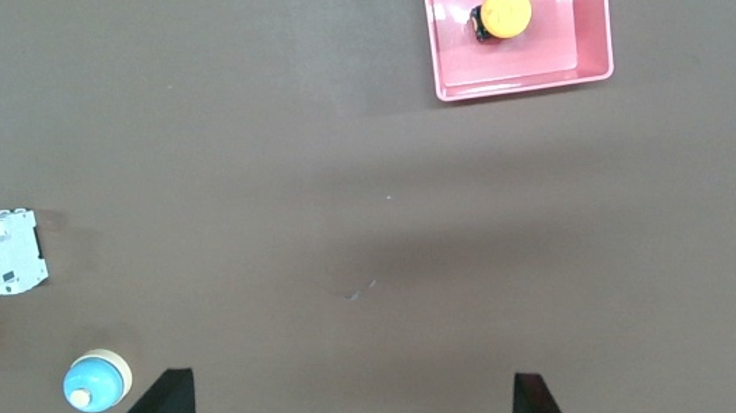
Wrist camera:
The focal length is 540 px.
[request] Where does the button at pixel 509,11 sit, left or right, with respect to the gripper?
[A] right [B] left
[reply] [A]
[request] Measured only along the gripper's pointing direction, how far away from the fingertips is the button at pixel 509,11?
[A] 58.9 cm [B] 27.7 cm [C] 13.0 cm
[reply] [B]
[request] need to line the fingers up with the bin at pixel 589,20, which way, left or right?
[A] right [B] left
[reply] [A]
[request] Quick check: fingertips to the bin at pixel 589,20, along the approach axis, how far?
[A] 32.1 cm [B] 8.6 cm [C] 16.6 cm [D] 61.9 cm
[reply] [A]
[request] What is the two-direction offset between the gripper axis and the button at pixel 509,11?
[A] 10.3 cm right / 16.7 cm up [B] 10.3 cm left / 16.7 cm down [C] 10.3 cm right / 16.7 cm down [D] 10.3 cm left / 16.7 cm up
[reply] [A]
